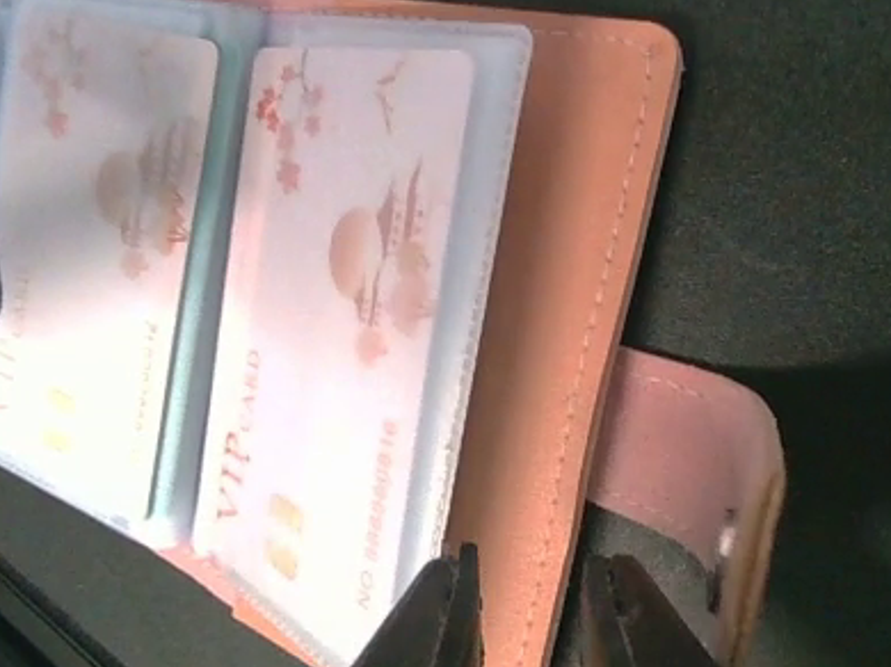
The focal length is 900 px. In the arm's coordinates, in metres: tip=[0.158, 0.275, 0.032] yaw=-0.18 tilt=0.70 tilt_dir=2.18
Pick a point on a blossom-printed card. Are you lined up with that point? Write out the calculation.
Blossom-printed card: at (355, 131)
Where the gripper would land if lowered straight down: (629, 550)
Offset right in the picture ≈ -0.037 m
Offset up in the picture ≈ 0.057 m
Picture right, in the arm's axes = (cos(yaw), sin(yaw)) = (cos(-0.18), sin(-0.18)) = (0.984, -0.179)
Picture up, in the arm's axes = (-sin(yaw), cos(yaw)) = (0.179, 0.984)
Move = offset right × picture right + offset up × picture up = -0.037 × (0.984, -0.179) + 0.057 × (0.179, 0.984) = (-0.026, 0.063) m
Goal = tip + move = (0.158, 0.275) + (-0.026, 0.063) = (0.132, 0.338) m
Distance to move = √((-0.026)² + 0.063²) = 0.068 m
Lined up (within 0.02 m)? 0.068 ≥ 0.02, so no
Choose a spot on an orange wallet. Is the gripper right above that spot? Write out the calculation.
Orange wallet: at (576, 421)
Where the gripper would land if lowered straight down: (629, 550)
Offset right in the picture ≈ -0.005 m
Offset up in the picture ≈ 0.017 m
Picture right, in the arm's axes = (cos(yaw), sin(yaw)) = (cos(-0.18), sin(-0.18)) = (0.984, -0.179)
Picture up, in the arm's axes = (-sin(yaw), cos(yaw)) = (0.179, 0.984)
Move = offset right × picture right + offset up × picture up = -0.005 × (0.984, -0.179) + 0.017 × (0.179, 0.984) = (-0.002, 0.018) m
Goal = tip + move = (0.158, 0.275) + (-0.002, 0.018) = (0.156, 0.293) m
Distance to move = √((-0.002)² + 0.018²) = 0.018 m
Lined up (within 0.02 m)? 0.018 < 0.02, so yes
